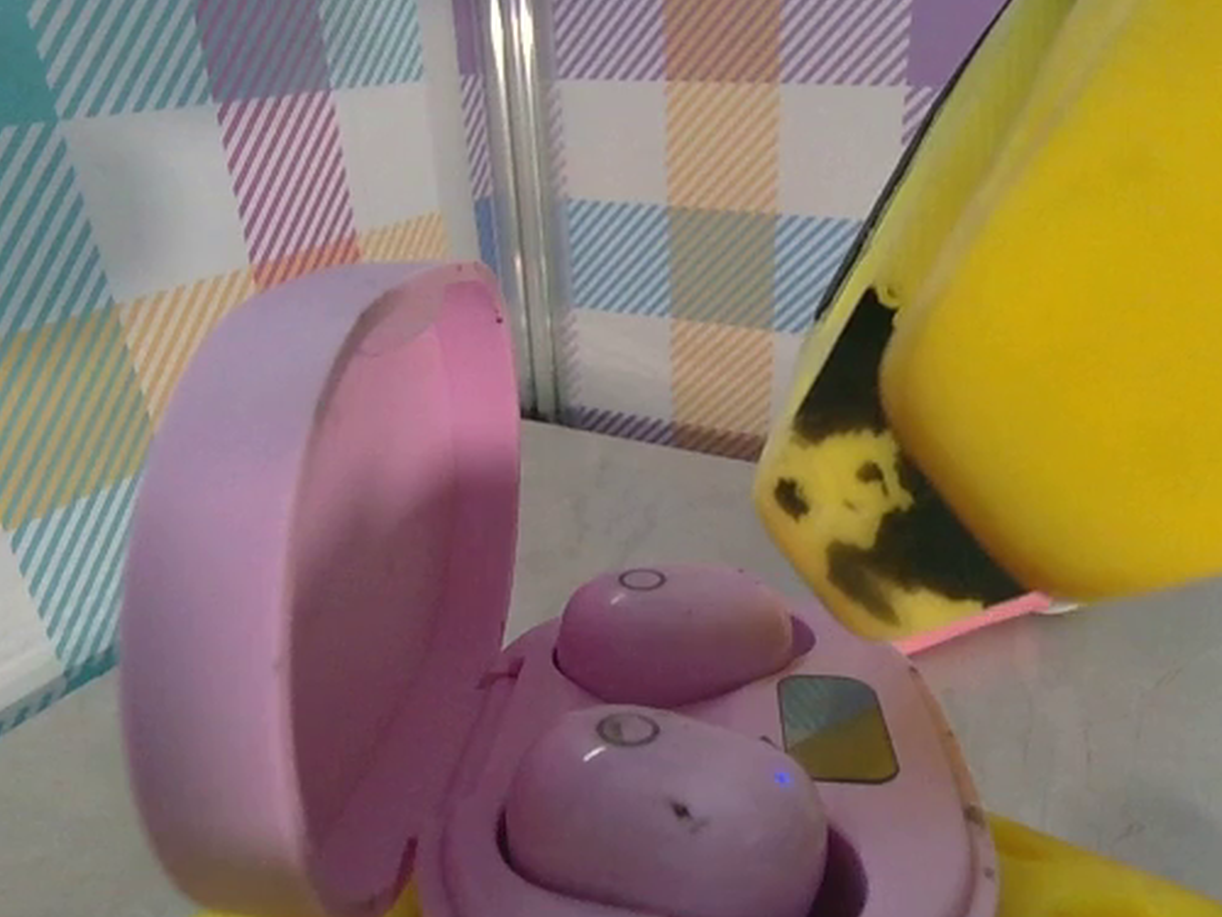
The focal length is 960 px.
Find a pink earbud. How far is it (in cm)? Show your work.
Location: (663, 815)
Edges: (520, 769), (821, 870)
Apparent size = √((821 − 520)² + (870 − 769)²) = 317 px
True size ≈ 2.0 cm
Depth = focal length × true size / apparent size = 960 × 2.0 / 317 = 6.1 cm
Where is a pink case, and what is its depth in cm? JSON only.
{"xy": [333, 717], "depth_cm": 6.6}
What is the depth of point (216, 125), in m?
0.522
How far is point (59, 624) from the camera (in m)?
0.487
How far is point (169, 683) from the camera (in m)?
0.043
